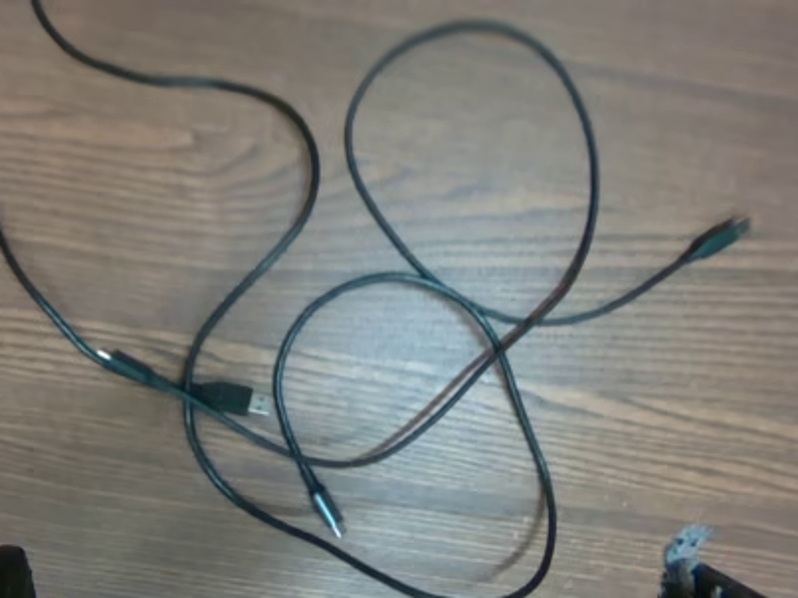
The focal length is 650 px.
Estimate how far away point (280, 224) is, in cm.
38.9
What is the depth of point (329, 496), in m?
0.38
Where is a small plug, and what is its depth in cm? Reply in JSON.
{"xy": [721, 234], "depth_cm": 41.0}
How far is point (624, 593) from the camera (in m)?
0.40
